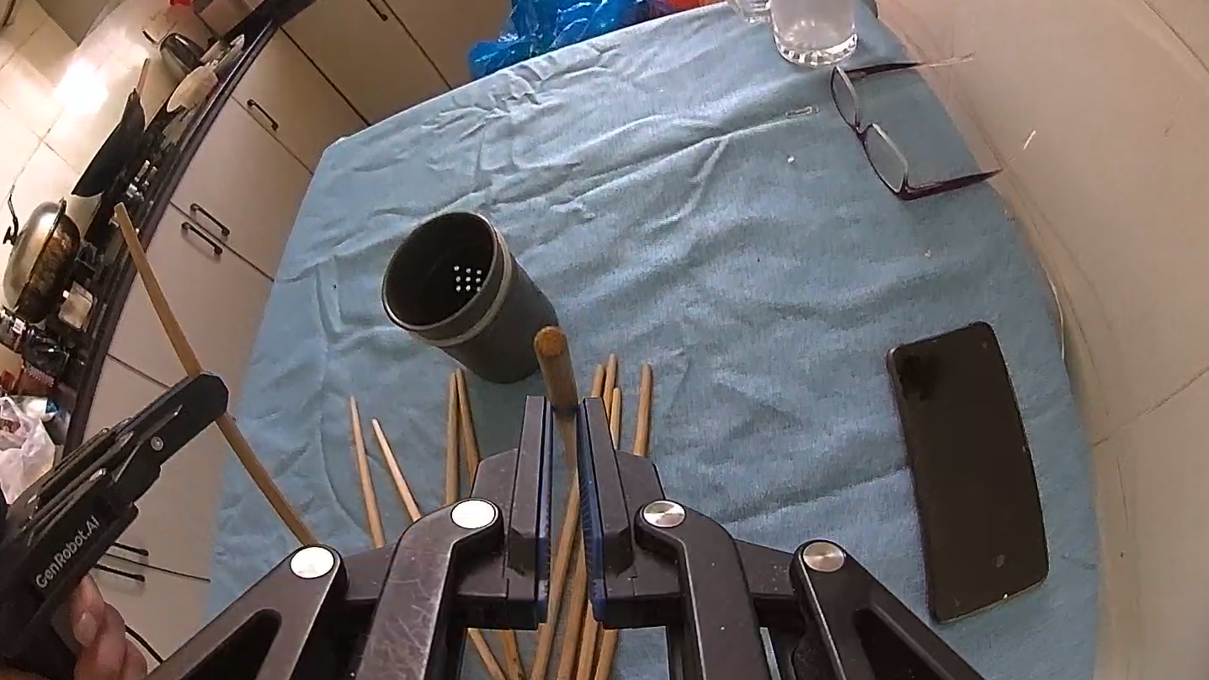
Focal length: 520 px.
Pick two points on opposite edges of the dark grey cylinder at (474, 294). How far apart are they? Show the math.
True size ≈ 7.2 cm
Edges: (442, 349), (506, 243)
Size in the image = √((506 − 442)² + (349 − 243)²) = 124 px
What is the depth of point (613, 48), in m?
0.514
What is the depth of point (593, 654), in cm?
23.3
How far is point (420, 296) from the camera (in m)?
0.328
